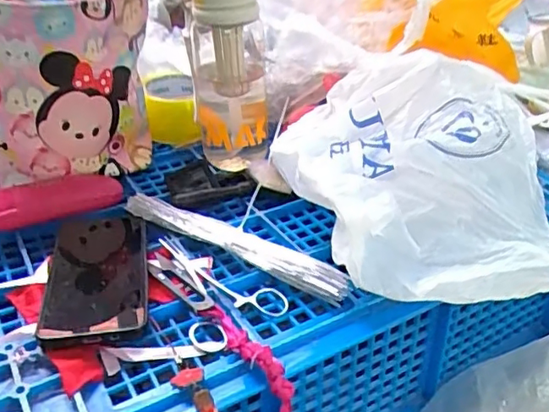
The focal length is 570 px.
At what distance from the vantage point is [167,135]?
0.76 metres

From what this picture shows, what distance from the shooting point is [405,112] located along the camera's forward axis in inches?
20.25

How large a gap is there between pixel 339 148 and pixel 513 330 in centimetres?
30.4

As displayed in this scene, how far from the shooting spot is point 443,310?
0.51m

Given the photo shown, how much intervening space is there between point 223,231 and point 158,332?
0.393ft

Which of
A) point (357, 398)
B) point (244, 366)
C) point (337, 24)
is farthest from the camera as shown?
point (337, 24)

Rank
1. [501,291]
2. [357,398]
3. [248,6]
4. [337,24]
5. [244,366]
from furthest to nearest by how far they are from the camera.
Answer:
[337,24] → [248,6] → [357,398] → [501,291] → [244,366]

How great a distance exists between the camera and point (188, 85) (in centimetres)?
74.0

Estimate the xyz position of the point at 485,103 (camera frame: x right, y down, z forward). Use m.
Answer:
(0.181, -0.088, 0.483)

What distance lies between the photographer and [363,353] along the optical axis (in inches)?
18.91

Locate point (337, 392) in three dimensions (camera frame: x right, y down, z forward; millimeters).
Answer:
(54, 159, 486)

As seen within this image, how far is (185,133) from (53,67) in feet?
0.74

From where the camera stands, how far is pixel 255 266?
50.5cm

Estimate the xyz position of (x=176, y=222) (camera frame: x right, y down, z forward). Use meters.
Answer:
(-0.095, 0.016, 0.557)

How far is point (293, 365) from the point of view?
434 millimetres

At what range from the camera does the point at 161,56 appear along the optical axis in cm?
76.0

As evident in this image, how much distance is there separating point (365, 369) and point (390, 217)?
13.5 centimetres

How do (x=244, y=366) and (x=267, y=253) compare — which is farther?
(x=267, y=253)

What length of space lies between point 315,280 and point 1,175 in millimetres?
343

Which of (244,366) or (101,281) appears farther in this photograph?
(101,281)

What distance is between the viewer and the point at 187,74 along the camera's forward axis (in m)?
0.73

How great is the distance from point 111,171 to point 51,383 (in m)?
0.28
